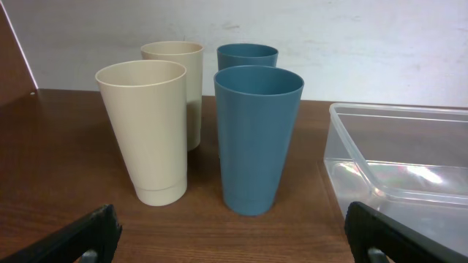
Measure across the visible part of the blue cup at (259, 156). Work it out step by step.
Physical size ≈ 18.1 cm
Edge pixels: (259, 66), (259, 214)
Size in the image = 214 - 66 = 148 px
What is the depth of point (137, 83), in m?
0.284
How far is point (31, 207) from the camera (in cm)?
30.0
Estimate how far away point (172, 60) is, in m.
0.312
